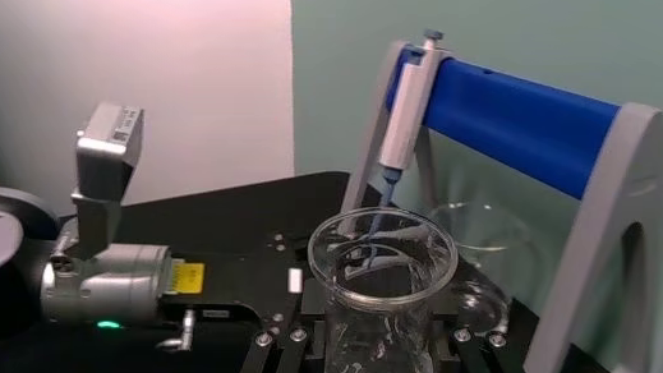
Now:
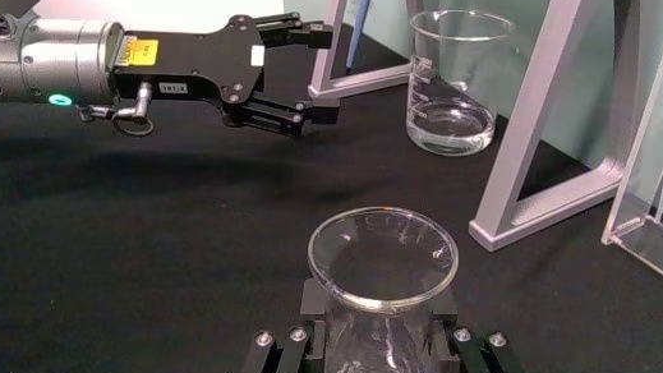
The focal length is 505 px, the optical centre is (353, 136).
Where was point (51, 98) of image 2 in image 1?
[100, 324]
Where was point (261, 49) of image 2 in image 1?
[298, 272]
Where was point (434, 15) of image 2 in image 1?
[451, 208]
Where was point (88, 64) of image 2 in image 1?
[141, 296]
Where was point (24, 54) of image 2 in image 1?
[83, 287]
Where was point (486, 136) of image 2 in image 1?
[501, 329]
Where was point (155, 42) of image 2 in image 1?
[201, 266]
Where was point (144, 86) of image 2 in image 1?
[190, 314]
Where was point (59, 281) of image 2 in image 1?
out of view
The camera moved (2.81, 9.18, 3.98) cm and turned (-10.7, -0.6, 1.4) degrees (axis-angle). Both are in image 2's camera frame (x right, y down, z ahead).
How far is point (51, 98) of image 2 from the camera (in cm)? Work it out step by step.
Same point in image 1: (100, 324)
Lens distortion: small
With the camera's turn undone = (100, 324) rotated by (10.7, 0.6, -1.4) degrees = (122, 227)
Shift in y = 227 - 98 = 129 px
Pixels from centre = 227 - 136 = 91 px
Depth = (focal length × move down - pixels from centre × move ahead) / shift = (505 × 9.18 - 91 × 3.98) / 129 = (4635.9 - 362.18) / 129 = 4273.72 / 129 = 33.1 cm
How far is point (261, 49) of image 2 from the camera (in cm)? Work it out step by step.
Same point in image 1: (298, 272)
Lens distortion: small
With the camera's turn undone = (298, 272) rotated by (10.7, 0.6, -1.4) degrees = (307, 176)
Shift in y = 176 - 49 = 127 px
Pixels from centre = 176 - 136 = 40 px
Depth = (focal length × move down - pixels from centre × move ahead) / shift = (505 × 9.18 - 40 × 3.98) / 127 = (4635.9 - 159.2) / 127 = 4476.7 / 127 = 35.2 cm
